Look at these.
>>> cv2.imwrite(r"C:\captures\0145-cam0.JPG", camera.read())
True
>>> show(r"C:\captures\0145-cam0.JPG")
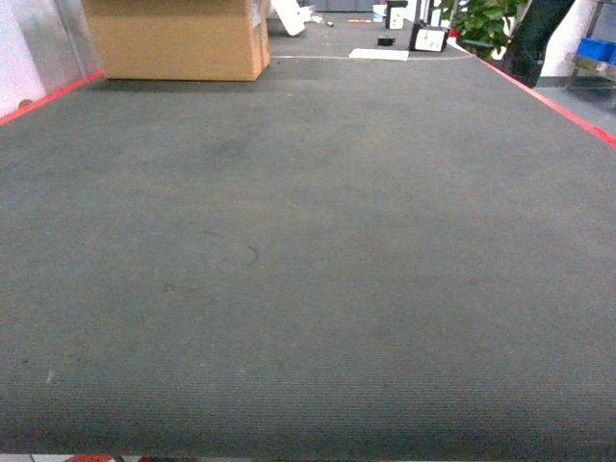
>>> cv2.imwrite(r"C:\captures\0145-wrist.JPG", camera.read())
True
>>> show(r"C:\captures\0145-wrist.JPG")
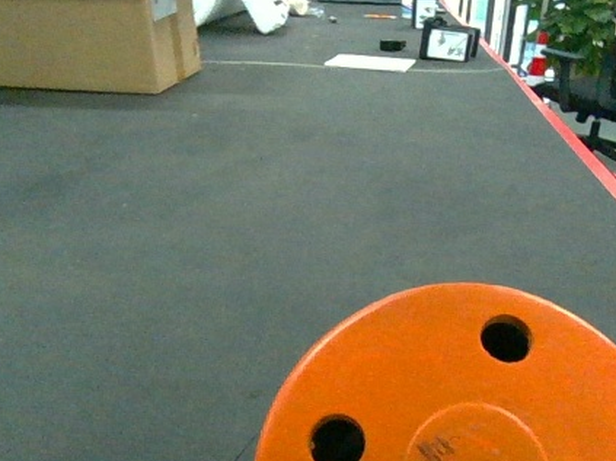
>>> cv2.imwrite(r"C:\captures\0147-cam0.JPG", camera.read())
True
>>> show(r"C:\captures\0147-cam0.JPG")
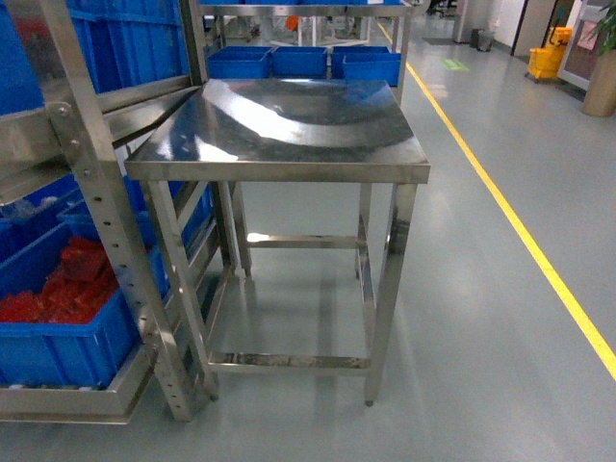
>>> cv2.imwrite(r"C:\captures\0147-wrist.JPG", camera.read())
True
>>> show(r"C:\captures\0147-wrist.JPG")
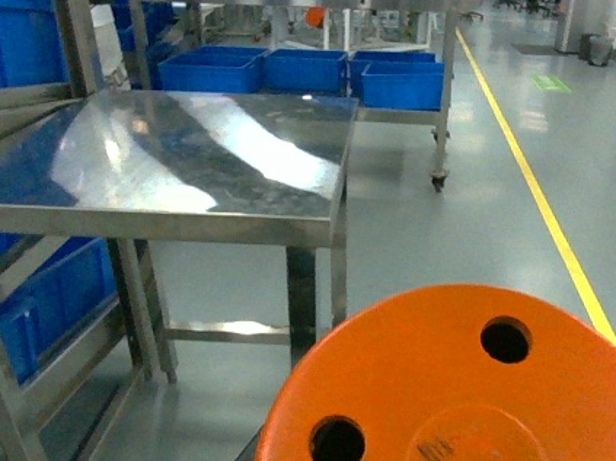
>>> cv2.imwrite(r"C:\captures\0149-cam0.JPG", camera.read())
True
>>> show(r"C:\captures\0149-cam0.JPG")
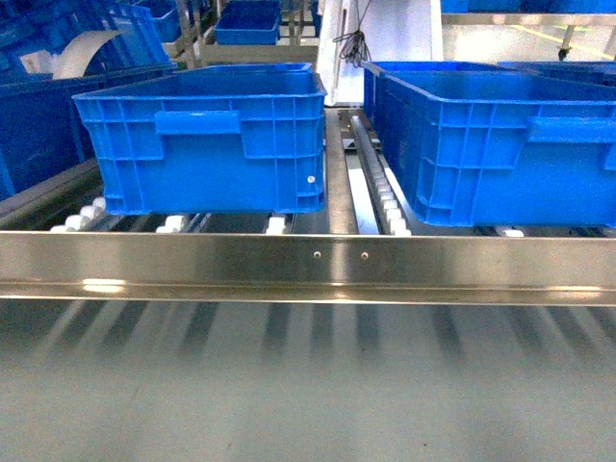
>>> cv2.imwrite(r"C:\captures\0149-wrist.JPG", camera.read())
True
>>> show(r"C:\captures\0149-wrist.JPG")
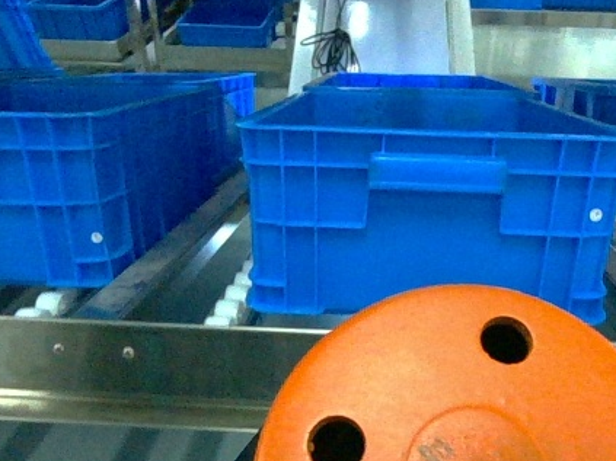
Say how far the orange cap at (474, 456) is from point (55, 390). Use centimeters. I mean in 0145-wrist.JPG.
42.7cm

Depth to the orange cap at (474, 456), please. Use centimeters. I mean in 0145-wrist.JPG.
6.4cm

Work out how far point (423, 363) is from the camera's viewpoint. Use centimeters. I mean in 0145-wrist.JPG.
6.7cm

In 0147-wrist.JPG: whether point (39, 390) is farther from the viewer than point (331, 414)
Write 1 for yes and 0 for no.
1

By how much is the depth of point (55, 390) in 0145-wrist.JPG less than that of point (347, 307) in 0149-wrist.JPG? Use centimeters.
7.1cm

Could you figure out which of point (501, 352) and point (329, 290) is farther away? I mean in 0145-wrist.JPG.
point (329, 290)

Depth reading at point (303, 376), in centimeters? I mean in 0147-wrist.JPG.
6.8cm

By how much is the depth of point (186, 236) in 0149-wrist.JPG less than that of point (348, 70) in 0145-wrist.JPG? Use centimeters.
79.3cm

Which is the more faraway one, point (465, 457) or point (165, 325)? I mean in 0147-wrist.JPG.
point (165, 325)

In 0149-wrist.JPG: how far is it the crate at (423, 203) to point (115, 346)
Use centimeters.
26.7cm

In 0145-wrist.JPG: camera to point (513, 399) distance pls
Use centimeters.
6.5cm

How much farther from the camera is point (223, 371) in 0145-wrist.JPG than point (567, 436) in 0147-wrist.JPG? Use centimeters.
37.9cm

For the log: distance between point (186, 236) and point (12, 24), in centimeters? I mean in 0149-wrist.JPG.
86.0cm

